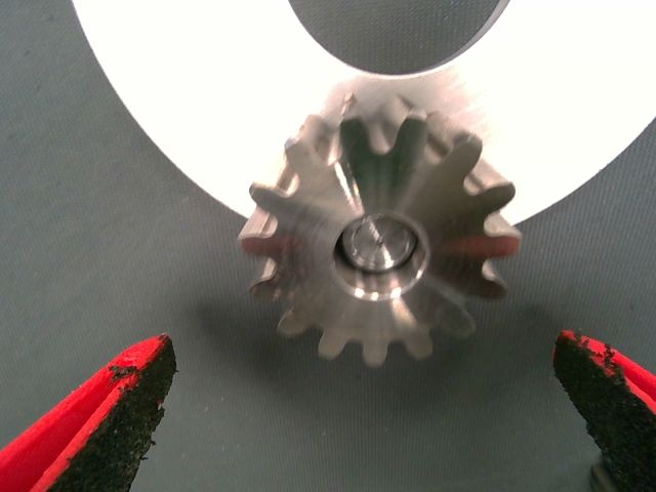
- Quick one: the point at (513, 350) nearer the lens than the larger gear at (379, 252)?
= no
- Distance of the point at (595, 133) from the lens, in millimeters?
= 91
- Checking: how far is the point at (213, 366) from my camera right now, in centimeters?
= 13.1
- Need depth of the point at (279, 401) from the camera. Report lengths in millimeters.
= 137
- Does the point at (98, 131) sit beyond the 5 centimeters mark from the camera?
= yes
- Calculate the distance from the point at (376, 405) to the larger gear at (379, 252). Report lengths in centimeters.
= 8.3
